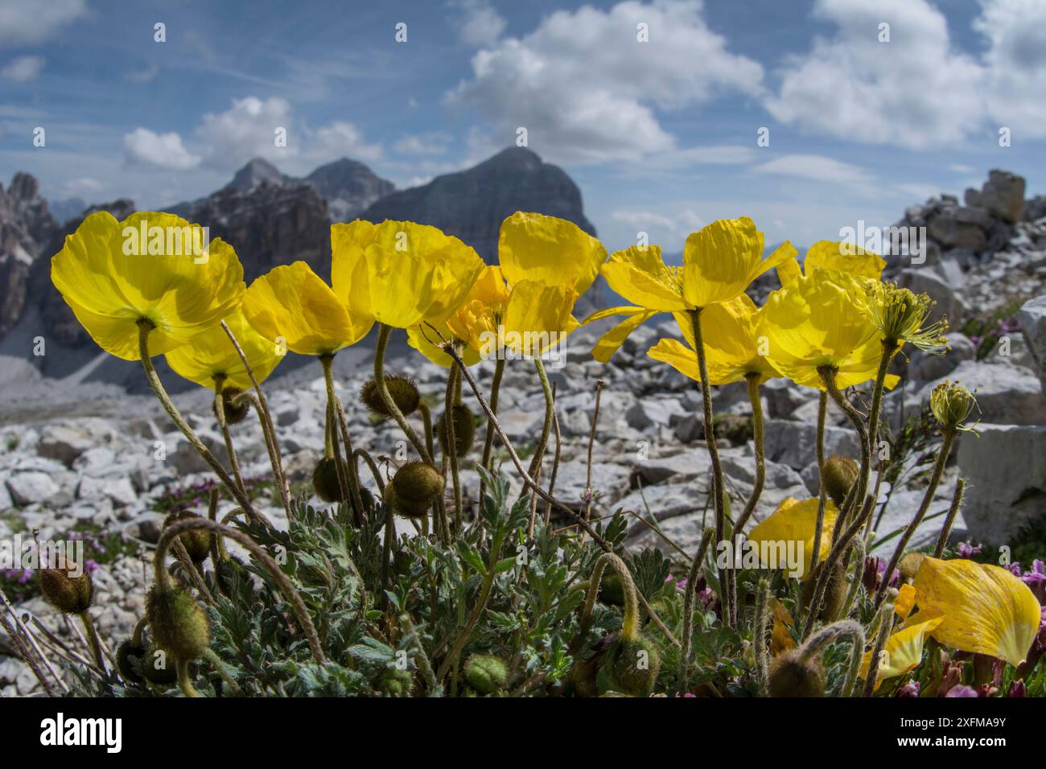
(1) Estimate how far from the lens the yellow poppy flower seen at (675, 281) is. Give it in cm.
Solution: The z-distance from the camera to the yellow poppy flower seen at (675, 281) is 24.5 cm.
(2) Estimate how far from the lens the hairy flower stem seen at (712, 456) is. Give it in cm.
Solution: The z-distance from the camera to the hairy flower stem seen at (712, 456) is 23.1 cm.
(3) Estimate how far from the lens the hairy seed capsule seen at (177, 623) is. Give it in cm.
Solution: The z-distance from the camera to the hairy seed capsule seen at (177, 623) is 19.6 cm.
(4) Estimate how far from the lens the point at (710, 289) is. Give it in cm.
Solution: The z-distance from the camera to the point at (710, 289) is 23.3 cm.
